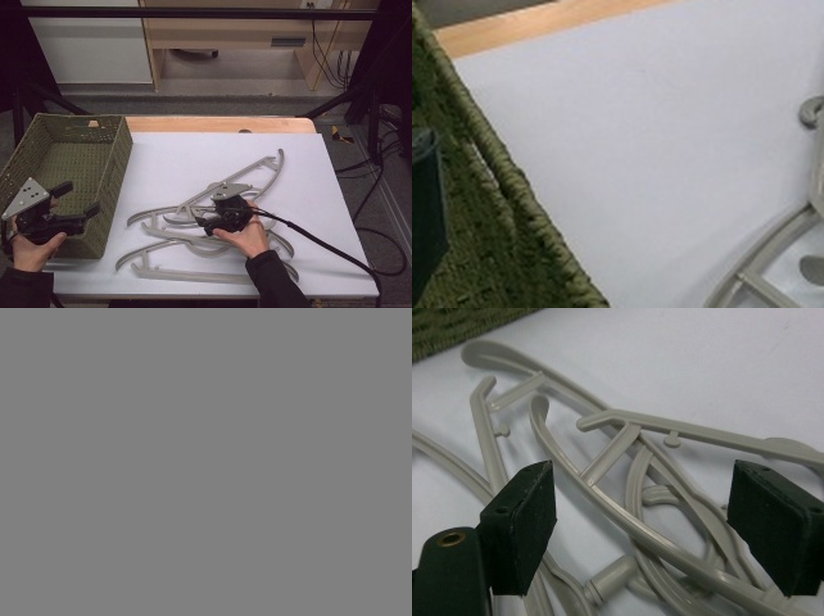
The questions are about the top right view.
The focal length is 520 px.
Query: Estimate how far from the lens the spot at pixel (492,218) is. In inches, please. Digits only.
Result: 9.8
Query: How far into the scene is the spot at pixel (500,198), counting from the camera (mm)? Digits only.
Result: 230
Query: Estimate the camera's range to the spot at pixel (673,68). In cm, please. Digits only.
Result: 45.4
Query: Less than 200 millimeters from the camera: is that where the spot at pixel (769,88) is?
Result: nope
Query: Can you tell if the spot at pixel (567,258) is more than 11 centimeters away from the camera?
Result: yep
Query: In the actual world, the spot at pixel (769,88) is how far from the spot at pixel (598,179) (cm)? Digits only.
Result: 18.0
